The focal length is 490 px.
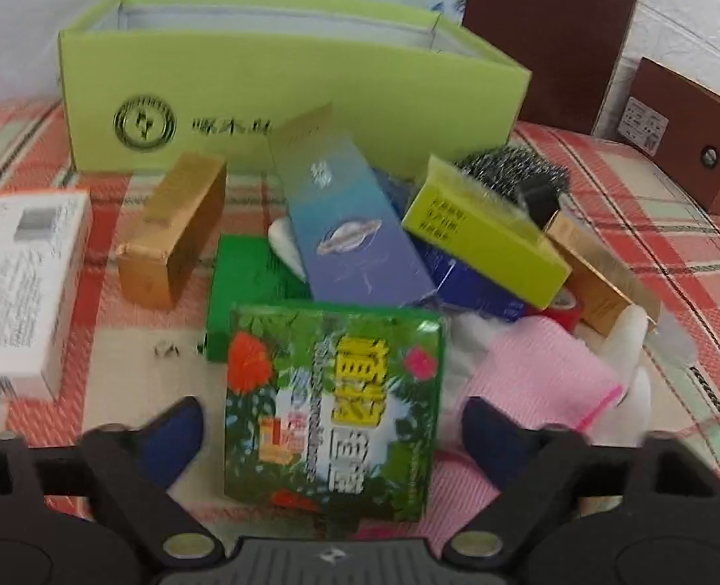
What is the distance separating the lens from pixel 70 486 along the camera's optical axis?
0.263ft

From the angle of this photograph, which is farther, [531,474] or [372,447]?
[372,447]

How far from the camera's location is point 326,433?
0.403 ft

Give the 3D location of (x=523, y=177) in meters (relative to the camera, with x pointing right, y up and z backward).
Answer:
(0.096, 0.067, -0.269)

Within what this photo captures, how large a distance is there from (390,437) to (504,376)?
7.4 centimetres

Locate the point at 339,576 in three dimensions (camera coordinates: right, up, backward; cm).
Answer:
(-0.2, -3.7, -5.6)

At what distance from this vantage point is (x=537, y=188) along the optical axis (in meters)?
0.257

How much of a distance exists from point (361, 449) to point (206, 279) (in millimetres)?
127

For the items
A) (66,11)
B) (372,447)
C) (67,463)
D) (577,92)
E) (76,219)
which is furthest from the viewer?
(577,92)

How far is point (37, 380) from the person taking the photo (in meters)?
0.142

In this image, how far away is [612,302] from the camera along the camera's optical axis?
0.759 ft

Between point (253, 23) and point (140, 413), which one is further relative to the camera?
point (253, 23)

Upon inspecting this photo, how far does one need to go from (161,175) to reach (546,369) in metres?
0.230

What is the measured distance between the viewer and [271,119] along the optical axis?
261mm

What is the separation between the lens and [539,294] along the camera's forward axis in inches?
7.18

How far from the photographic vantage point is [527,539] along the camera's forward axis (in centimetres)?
6.5

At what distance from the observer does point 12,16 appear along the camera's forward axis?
279mm

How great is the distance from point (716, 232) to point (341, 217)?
0.429 meters

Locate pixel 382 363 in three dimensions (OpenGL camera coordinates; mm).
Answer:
(6, -19, -129)

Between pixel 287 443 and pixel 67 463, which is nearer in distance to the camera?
pixel 67 463

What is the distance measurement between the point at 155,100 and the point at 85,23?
0.075 meters

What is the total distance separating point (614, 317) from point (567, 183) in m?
0.104

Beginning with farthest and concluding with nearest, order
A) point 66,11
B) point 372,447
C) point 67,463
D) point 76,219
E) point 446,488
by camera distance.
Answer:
point 66,11
point 76,219
point 446,488
point 372,447
point 67,463
